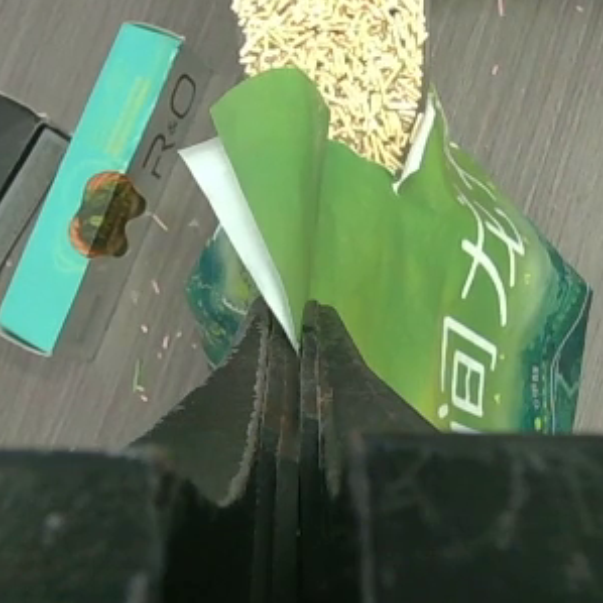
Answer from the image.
1. If one arm comes in from the left edge of the photo and another from the right, which arm is farther from the green bag at (x=462, y=309), right or left?
left
2. Suppose the right side of the image were blacked out. Would the teal box at (x=126, y=142) be hidden?
no
3. Would a gripper starting at the right edge of the image have less or more risk of hitting the teal box at (x=126, y=142) than one at the left edge?
less
